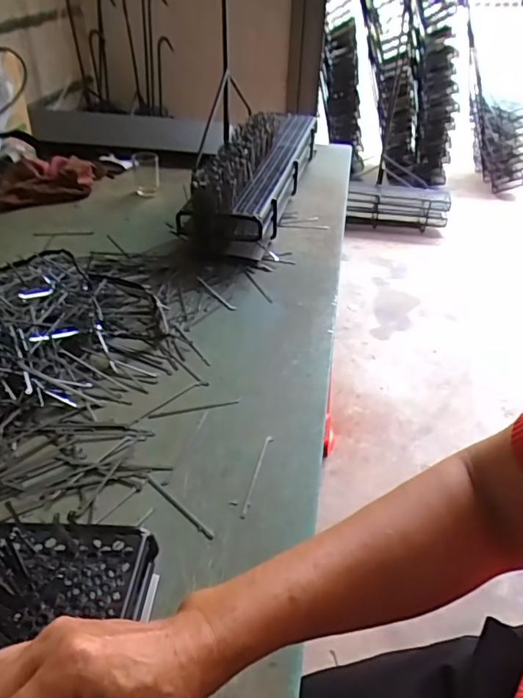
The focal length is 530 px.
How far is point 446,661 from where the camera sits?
424 millimetres

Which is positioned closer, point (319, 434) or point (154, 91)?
point (319, 434)

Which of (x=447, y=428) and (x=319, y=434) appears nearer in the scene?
(x=319, y=434)

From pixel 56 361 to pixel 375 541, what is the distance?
476mm

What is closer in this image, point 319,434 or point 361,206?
point 319,434

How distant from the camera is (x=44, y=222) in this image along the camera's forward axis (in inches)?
40.43

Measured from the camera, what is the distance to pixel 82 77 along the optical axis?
198.3 cm

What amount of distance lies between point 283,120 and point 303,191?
22.8 cm

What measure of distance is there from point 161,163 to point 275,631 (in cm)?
112.2

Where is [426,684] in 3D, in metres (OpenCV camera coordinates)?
(0.129, 0.263, 0.414)

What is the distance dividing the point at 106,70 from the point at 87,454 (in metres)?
1.82

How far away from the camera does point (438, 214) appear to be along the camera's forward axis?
2583 mm

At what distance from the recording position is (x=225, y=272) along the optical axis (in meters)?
0.90

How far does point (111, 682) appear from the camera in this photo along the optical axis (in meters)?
0.23

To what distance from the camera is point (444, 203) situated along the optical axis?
2603 millimetres

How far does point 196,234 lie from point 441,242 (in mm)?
1944

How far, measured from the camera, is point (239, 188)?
97.9 cm

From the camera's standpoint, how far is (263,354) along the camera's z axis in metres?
0.72

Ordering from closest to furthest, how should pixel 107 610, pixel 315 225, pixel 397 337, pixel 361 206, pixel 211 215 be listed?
1. pixel 107 610
2. pixel 211 215
3. pixel 315 225
4. pixel 397 337
5. pixel 361 206

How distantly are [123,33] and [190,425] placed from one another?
5.682 ft

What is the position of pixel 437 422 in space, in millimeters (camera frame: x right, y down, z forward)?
(494, 205, 1479)

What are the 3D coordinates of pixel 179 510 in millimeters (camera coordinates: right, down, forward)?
(-81, 159, 520)

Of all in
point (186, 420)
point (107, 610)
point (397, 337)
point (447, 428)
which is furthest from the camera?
point (397, 337)
